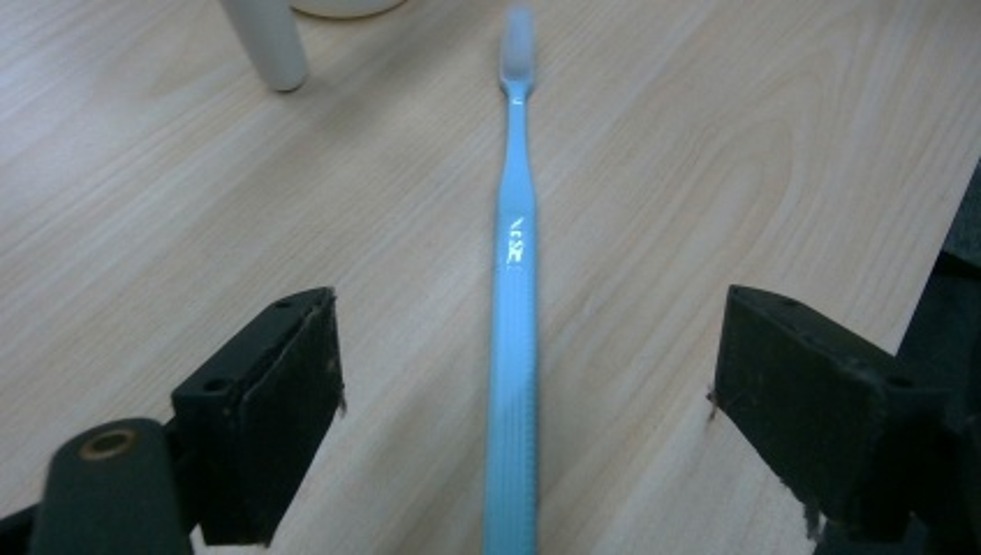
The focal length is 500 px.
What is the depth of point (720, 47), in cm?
19.3
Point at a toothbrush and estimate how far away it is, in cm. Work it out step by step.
Pixel: (512, 301)
Edges: (493, 279), (534, 280)
Size in the image = √((534 - 493)² + (280 - 279)²) = 41 px
Physical size ≈ 1.2 cm
Distance = focal length · physical size / size in the image = 500 · 1.2 / 41 = 14.6 cm
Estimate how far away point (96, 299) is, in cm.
14.0
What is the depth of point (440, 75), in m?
0.180
